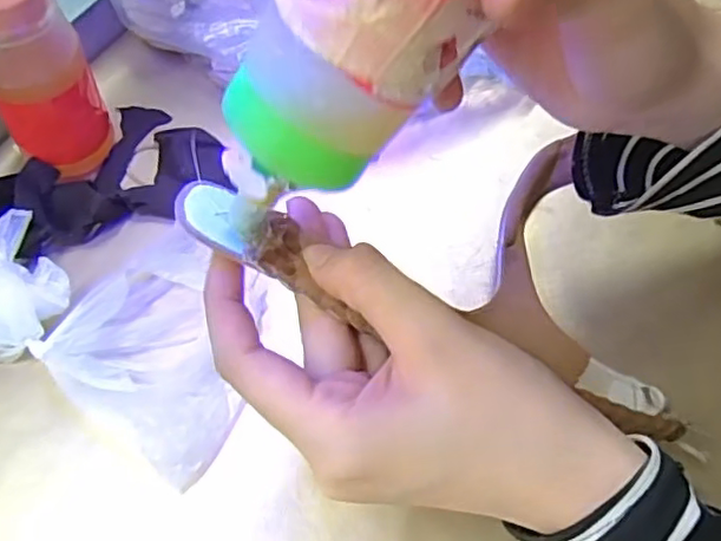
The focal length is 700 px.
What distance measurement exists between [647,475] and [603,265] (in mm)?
172

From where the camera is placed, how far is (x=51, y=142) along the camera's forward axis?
0.354 m

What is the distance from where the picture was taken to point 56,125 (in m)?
0.345

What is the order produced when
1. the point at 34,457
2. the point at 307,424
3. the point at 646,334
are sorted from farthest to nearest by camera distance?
the point at 646,334, the point at 34,457, the point at 307,424

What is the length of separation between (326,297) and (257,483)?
11.5cm

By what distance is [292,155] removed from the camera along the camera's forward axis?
0.182 m

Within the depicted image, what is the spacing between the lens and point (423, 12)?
15.3cm

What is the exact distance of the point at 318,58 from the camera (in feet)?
0.532

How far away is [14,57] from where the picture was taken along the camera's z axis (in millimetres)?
310

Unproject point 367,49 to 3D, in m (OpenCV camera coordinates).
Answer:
(0.001, -0.050, 0.158)

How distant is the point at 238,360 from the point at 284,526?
11.5 centimetres

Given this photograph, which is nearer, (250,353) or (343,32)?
(343,32)

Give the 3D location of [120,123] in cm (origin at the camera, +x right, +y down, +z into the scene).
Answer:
(-13.9, -8.5, 40.5)

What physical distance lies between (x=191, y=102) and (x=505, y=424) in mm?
289

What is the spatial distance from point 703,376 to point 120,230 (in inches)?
11.67

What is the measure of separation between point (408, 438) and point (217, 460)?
13.4cm

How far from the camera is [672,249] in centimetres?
36.4

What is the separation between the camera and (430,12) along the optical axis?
15.3cm

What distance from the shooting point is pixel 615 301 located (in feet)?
1.163

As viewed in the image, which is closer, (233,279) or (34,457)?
(233,279)

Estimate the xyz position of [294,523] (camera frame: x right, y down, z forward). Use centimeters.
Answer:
(-2.8, 10.6, 29.5)

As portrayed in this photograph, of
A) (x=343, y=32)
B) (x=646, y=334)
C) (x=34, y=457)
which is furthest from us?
(x=646, y=334)

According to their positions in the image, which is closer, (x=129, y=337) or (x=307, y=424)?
(x=307, y=424)
